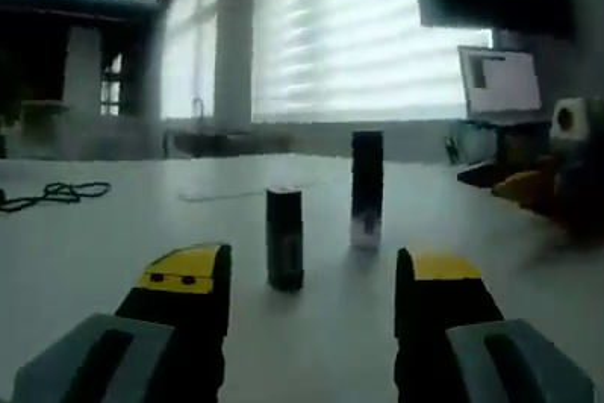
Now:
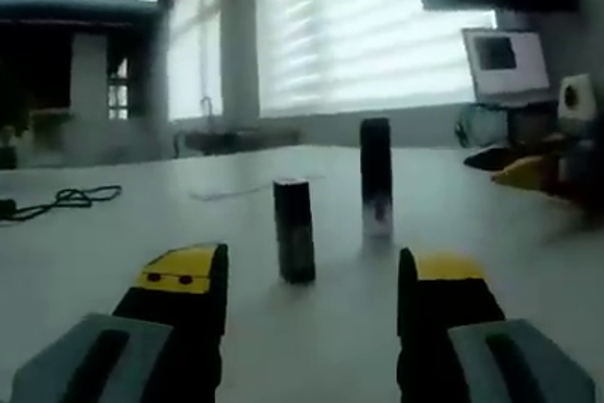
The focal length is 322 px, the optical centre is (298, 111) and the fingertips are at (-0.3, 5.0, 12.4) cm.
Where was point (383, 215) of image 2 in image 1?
[372, 228]
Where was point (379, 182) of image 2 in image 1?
[369, 195]
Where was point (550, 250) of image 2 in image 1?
[538, 268]
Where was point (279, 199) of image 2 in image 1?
[271, 206]
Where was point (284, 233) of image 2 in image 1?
[274, 240]
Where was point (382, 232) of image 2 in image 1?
[370, 244]
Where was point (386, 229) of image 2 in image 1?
[374, 242]
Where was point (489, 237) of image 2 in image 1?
[477, 251]
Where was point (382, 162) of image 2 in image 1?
[373, 175]
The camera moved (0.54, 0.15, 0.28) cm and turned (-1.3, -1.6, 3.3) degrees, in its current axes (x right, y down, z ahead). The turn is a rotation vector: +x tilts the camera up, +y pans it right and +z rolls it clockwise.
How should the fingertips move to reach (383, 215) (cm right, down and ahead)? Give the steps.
Match in image 1: (372, 228)
Lens distortion: small
With the camera's turn undone = (372, 228) rotated by (1.3, 1.6, -3.3) degrees = (387, 216)
Parallax in x = 387 - 383 = 4 px, too small to triangulate
Depth ≈ 29.6 cm
Right of the camera ≈ 8.3 cm
Down from the camera ≈ 10.3 cm
From the fingertips = (right, down, depth) - fingertips = (8.3, 10.3, 29.6) - (-0.3, 5.0, 12.4) = (8.6, 5.3, 17.2) cm
Between the fingers? no
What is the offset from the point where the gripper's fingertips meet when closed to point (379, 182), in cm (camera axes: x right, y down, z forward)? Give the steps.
Match in image 1: (369, 195)
Lens distortion: small
With the camera's turn undone = (369, 195) rotated by (1.3, 1.6, -3.3) degrees = (383, 183)
Parallax in x = 383 - 379 = 4 px, too small to triangulate
Depth ≈ 29.8 cm
Right of the camera ≈ 7.7 cm
Down from the camera ≈ 6.9 cm
From the fingertips = (right, down, depth) - fingertips = (7.7, 6.9, 29.8) - (-0.3, 5.0, 12.4) = (8.0, 1.9, 17.4) cm
Between the fingers? no
